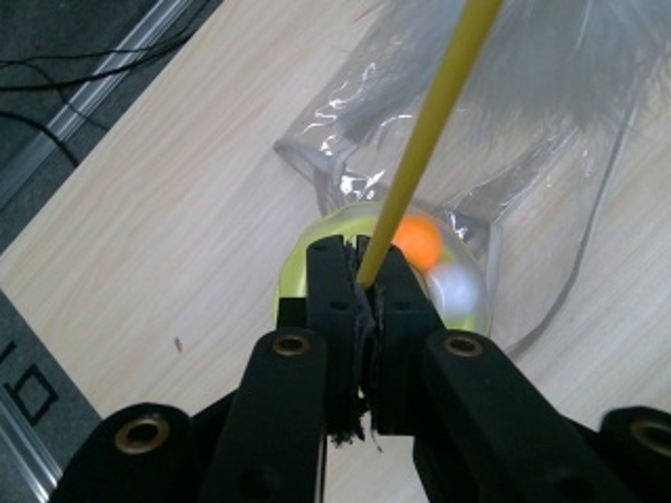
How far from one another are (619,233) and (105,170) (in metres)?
0.495

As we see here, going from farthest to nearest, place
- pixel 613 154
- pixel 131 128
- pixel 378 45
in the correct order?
pixel 131 128, pixel 378 45, pixel 613 154

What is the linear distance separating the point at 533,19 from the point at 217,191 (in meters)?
0.334

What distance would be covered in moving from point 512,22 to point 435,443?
44.5 centimetres

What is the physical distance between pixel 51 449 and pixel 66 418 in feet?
0.300

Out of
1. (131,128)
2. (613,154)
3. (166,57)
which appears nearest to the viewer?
(613,154)

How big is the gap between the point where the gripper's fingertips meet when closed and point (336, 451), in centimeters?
34.1

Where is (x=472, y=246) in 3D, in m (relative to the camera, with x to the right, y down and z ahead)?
(0.117, -0.005, 0.396)

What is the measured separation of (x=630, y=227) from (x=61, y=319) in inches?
21.59

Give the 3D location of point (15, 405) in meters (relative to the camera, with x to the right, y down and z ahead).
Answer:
(-0.855, 0.412, 1.161)

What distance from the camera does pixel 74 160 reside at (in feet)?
3.953

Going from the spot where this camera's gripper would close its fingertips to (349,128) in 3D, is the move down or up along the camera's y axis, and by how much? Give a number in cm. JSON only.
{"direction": "up", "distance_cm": 12.4}

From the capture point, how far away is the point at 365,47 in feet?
1.446

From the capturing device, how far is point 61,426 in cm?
114.2

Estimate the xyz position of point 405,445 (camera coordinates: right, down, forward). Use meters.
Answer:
(0.061, 0.170, 0.401)

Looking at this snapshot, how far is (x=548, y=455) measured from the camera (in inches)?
2.05

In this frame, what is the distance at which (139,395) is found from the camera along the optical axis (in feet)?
1.451

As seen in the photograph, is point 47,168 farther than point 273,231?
Yes

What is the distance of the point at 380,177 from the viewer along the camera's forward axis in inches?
16.80

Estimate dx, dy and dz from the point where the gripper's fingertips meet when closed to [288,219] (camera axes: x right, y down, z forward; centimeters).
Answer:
(-4.9, -3.9, 32.3)

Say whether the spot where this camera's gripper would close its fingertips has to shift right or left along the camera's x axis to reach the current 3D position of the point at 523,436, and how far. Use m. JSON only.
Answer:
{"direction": "right", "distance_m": 0.019}

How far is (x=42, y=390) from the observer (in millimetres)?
1158

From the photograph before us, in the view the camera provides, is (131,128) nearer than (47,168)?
Yes

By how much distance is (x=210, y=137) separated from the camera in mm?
456

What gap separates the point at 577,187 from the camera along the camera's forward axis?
1.318 ft

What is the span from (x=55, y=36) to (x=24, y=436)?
1.112m
